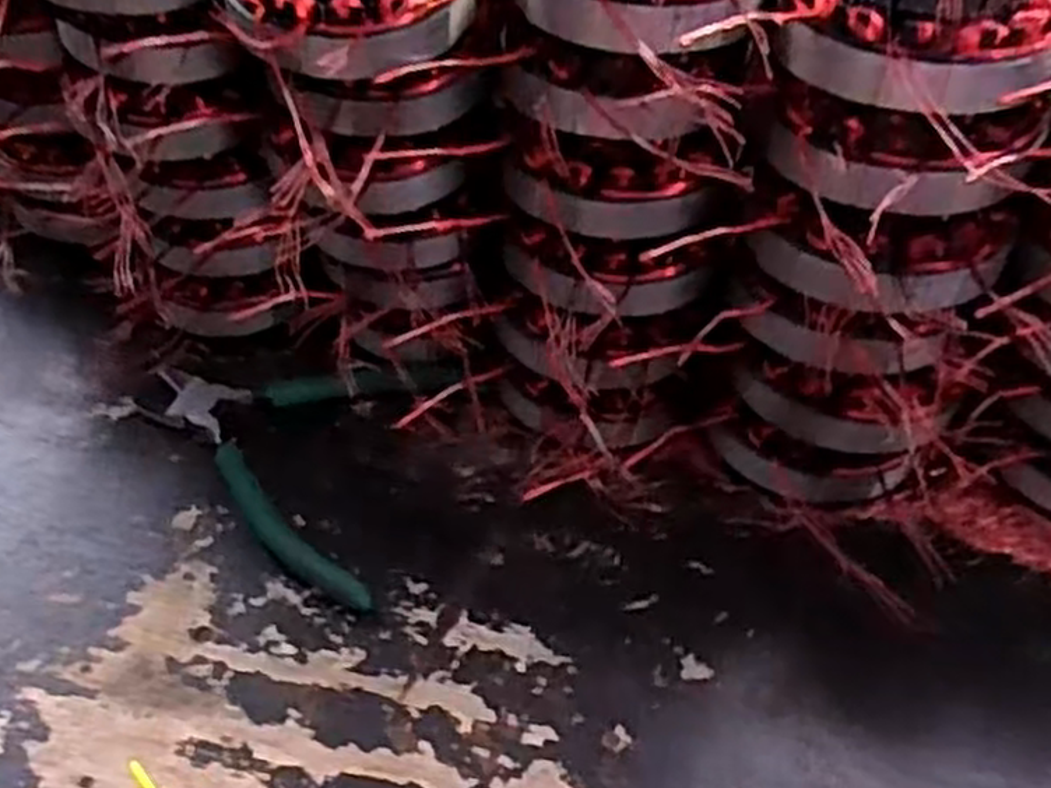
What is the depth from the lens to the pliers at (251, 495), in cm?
45.4
